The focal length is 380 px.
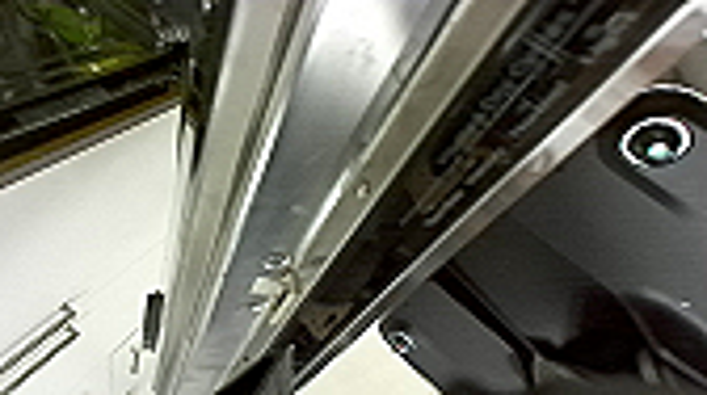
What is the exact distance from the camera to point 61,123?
0.600 m

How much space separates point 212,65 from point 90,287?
0.980 meters

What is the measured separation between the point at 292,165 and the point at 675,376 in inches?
20.86

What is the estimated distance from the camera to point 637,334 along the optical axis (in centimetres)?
47.8

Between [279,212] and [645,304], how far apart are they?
0.499 m

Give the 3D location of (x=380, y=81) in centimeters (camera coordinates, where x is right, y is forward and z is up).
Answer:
(1.0, 13.0, 4.0)

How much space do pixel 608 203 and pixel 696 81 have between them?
0.468ft

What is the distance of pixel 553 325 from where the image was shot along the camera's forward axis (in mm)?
585

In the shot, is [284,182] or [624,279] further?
[624,279]

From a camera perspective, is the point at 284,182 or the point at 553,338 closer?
the point at 284,182

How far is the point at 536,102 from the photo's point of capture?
0.437ft

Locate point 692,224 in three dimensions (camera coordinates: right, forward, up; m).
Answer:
(0.357, 0.399, -0.029)

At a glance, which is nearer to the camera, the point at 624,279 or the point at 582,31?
the point at 582,31

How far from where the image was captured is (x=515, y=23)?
11.6 centimetres

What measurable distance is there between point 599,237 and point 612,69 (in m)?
0.402

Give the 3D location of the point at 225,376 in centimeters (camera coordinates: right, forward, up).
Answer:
(-9.4, 28.0, -13.2)

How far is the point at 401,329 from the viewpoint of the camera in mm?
736

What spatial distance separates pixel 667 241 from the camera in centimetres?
41.9

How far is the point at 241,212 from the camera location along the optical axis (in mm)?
162

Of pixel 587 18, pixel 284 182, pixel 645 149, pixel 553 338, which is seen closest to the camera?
pixel 587 18

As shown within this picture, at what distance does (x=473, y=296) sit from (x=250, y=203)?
57.4cm

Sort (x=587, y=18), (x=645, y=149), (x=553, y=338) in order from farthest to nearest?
(x=553, y=338) > (x=645, y=149) > (x=587, y=18)

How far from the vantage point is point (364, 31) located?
11.7 cm
